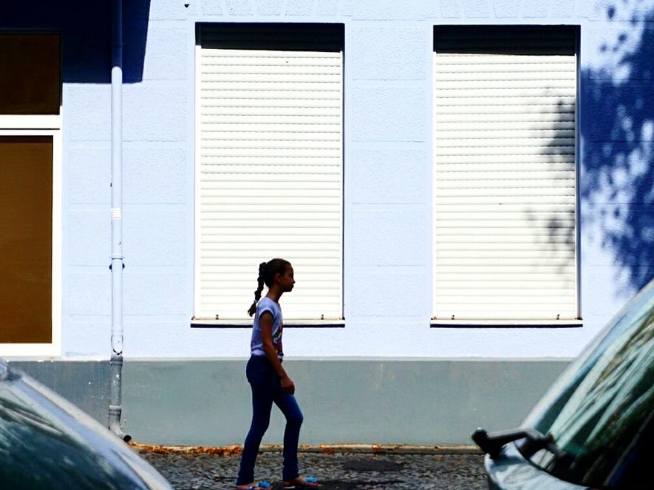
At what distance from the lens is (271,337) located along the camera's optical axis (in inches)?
424

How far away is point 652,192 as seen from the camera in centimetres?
1377

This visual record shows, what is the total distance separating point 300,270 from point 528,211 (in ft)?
7.37

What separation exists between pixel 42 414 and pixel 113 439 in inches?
9.5

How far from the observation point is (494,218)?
13895 millimetres

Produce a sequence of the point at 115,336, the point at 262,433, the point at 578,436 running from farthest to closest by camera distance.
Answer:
the point at 115,336
the point at 262,433
the point at 578,436

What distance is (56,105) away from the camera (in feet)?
45.3

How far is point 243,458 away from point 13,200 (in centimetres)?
431

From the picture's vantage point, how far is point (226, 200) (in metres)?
13.8

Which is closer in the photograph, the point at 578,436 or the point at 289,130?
the point at 578,436

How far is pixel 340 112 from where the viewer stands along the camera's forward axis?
45.4ft

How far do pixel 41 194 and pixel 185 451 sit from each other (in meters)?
2.84

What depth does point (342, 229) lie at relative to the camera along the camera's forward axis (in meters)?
13.8

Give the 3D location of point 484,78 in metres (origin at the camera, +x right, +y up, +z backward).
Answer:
(1.50, 1.59, -13.88)

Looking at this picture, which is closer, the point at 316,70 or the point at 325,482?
the point at 325,482

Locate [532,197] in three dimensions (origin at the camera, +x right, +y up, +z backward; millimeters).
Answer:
(1956, 449, -13875)

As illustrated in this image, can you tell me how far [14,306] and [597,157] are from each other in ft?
18.8

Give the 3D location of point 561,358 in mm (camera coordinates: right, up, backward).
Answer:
(2208, -1068, -13707)

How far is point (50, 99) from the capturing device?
45.3 ft

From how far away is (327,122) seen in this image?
13845mm

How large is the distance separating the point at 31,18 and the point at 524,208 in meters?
5.00

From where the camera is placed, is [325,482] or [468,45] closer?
[325,482]

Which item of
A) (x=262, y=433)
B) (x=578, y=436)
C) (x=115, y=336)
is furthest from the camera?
(x=115, y=336)
